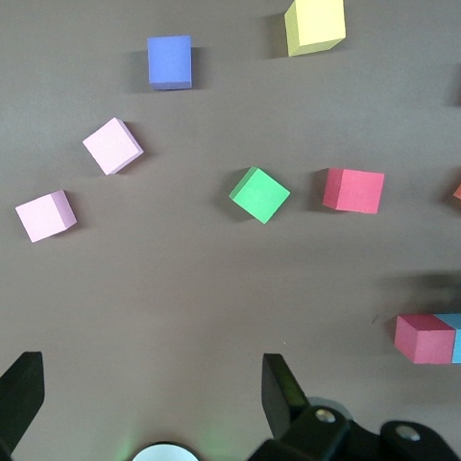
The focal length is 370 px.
(1) What tool-frame translation puts the tip on the pink block located at <113, 148>? Use cm.
Solution: 8.1 centimetres left / 15.4 centimetres up / 39.5 centimetres forward.
